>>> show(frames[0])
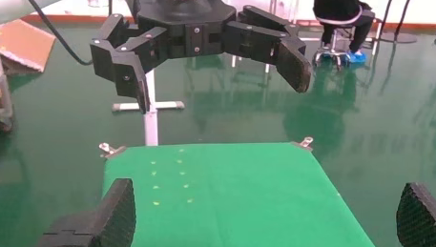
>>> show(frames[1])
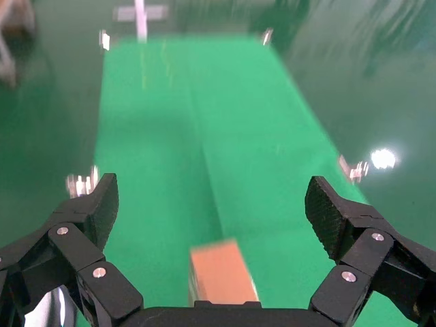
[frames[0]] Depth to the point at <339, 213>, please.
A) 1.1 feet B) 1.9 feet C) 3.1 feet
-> C)
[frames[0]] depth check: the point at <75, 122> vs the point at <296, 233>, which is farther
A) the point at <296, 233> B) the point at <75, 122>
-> B)
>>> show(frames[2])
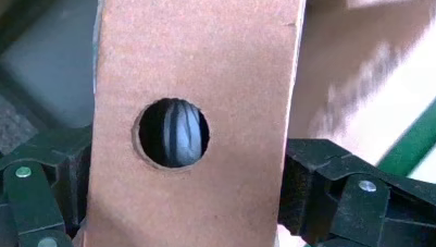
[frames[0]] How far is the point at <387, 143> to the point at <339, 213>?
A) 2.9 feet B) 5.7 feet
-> B)
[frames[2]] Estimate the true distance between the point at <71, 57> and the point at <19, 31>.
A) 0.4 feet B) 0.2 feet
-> B)
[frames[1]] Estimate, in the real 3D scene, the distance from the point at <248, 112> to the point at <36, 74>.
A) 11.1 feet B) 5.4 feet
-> B)
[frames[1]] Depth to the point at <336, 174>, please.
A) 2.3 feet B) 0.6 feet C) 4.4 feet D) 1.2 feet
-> A)
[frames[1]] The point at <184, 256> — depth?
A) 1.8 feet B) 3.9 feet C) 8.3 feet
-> A)
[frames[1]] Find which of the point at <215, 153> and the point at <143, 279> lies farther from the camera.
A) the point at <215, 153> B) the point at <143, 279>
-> A)
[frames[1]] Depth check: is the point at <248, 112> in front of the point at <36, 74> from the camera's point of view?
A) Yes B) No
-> A)
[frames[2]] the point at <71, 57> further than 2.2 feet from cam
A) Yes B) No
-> B)
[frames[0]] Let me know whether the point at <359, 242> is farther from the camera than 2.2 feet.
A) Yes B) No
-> A)
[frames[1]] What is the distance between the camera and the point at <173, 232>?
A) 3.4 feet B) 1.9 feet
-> B)
